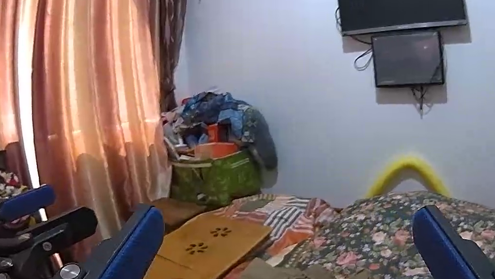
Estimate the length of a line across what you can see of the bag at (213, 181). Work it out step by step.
Real size ≈ 61.8 cm
Endpoints: (171, 189), (259, 173)
Size in the image = √((259 - 171)² + (189 - 173)²) = 89 px
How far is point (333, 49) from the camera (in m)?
1.767
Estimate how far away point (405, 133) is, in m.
1.623
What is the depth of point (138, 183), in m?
1.724
